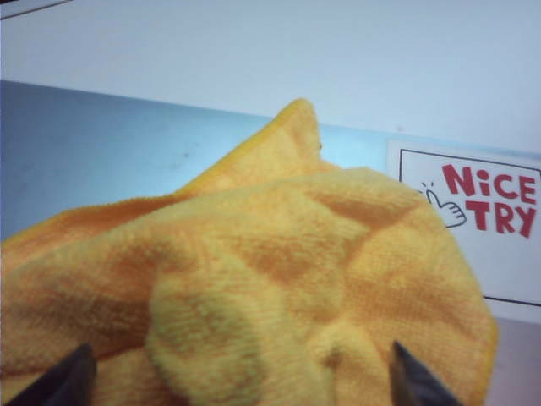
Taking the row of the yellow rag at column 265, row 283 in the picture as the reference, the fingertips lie below it.
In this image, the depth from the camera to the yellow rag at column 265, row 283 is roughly 0.116 m.
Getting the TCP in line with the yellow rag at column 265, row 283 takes 0.005 m to the right and 0.002 m up.
